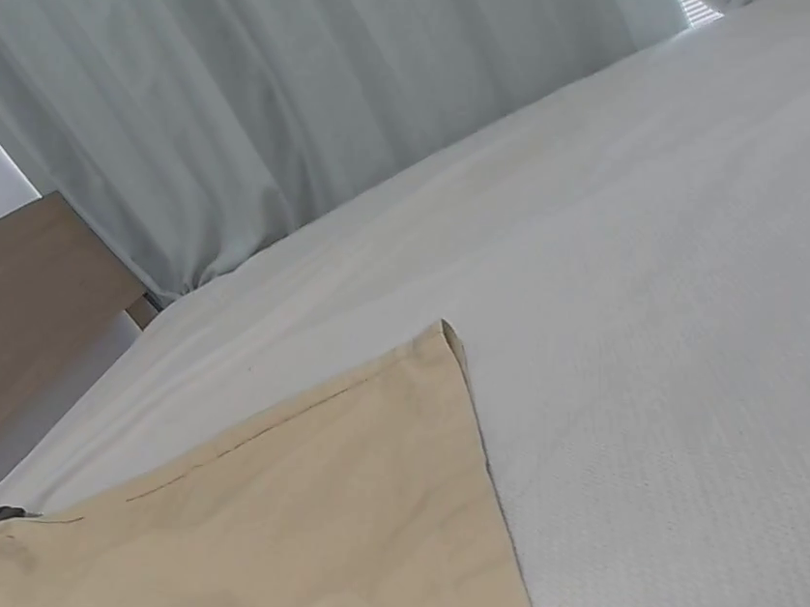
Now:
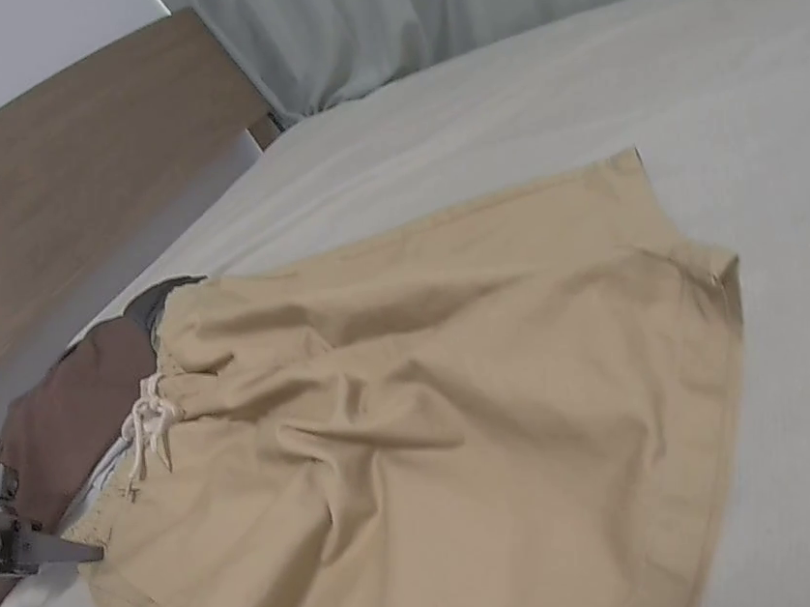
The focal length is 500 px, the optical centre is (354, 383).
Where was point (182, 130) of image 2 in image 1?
[49, 321]
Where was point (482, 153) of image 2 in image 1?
[298, 340]
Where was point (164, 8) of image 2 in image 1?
[35, 192]
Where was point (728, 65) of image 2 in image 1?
[575, 179]
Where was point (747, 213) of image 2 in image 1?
[601, 415]
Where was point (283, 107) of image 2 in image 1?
[158, 287]
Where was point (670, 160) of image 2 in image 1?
[494, 331]
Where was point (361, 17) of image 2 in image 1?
[222, 190]
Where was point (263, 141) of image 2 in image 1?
[141, 323]
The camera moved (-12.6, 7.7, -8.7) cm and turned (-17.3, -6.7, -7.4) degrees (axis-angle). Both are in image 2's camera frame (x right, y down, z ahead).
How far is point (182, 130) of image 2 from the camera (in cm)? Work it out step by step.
Match in image 1: (49, 321)
Lens distortion: too large to triangulate
Depth ~ 115.0 cm
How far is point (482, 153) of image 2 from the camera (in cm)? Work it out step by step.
Match in image 1: (298, 340)
Lens distortion: too large to triangulate
Depth ~ 51.1 cm
